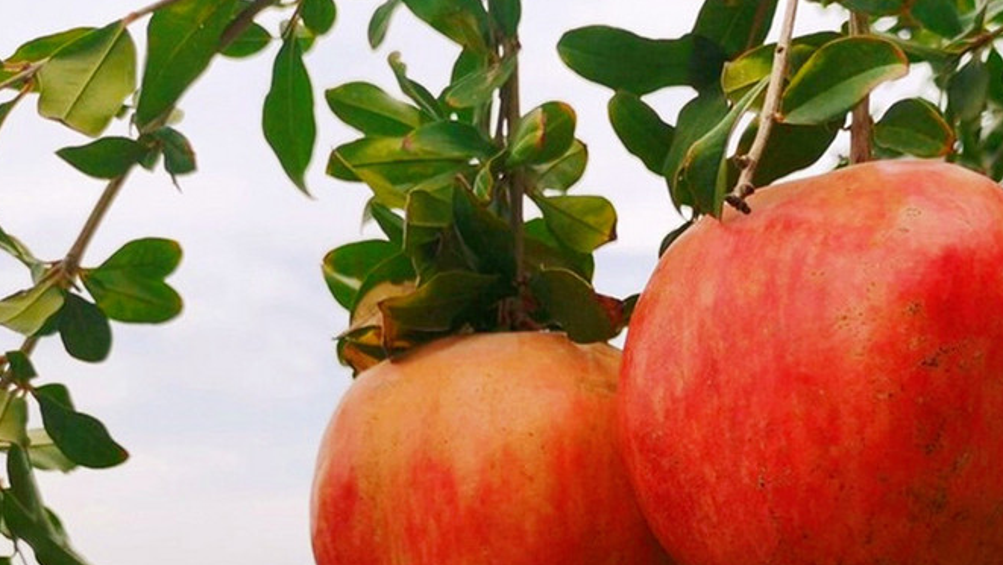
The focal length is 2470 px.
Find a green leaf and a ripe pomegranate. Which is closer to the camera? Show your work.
Green leaf: at (639, 59), depth ≈ 56.6 cm
Ripe pomegranate: at (871, 403), depth ≈ 47.0 cm
Comparison: 47.0 < 56.6
Closer to the camera: ripe pomegranate
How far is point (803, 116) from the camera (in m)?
0.499
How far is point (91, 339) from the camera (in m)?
0.663
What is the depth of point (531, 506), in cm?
53.0
